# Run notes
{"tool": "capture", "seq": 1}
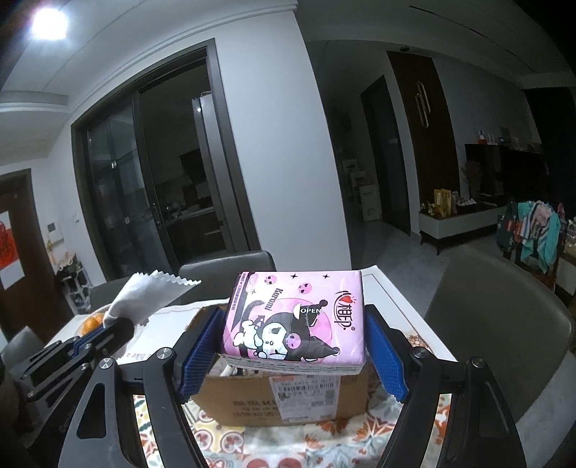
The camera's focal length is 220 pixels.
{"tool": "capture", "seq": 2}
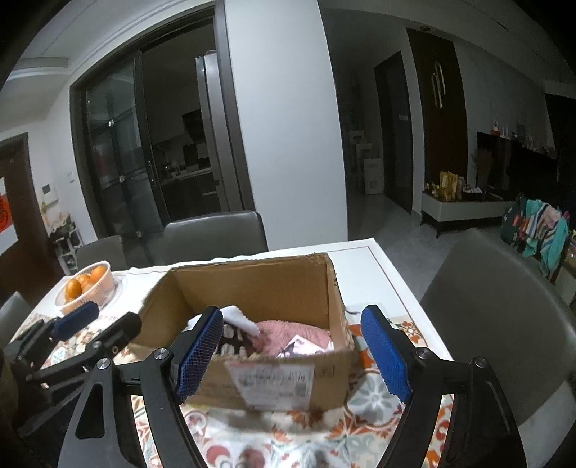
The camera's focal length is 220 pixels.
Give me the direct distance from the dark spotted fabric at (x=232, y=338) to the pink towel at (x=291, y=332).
Around 8.6 centimeters.

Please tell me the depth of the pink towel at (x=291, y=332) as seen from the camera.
Around 29.4 centimeters.

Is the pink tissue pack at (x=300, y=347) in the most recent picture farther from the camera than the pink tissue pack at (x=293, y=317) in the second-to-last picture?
Yep.

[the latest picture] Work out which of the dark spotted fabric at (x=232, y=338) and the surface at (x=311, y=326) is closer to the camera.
The dark spotted fabric at (x=232, y=338).

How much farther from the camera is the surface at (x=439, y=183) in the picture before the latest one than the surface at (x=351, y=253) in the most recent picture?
151.1 centimeters.

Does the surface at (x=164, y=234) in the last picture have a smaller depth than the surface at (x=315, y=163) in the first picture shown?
Yep.

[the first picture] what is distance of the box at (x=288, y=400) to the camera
Around 21.7 centimeters.

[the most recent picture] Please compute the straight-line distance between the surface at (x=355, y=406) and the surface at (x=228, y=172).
Around 151.1 centimeters.

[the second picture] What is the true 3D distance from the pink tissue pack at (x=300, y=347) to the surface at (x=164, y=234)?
Around 62.7 centimeters.

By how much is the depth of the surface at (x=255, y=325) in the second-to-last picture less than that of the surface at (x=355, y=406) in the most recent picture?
12.4 centimeters.

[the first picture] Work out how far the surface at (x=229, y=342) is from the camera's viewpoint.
Around 9.9 centimeters.

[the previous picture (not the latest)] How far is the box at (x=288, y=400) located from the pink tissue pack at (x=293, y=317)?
Around 18.5 centimeters.

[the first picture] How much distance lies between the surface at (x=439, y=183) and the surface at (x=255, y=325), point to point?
Around 273.8 centimeters.

